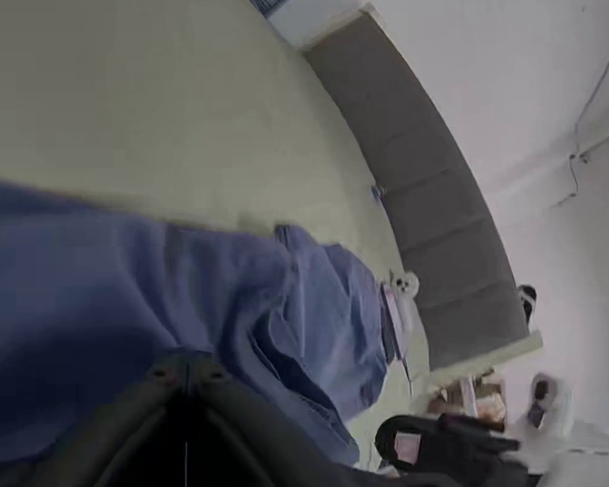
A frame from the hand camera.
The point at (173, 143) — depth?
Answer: about 8.0 inches
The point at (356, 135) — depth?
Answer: about 39.2 inches
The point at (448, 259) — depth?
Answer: about 34.7 inches
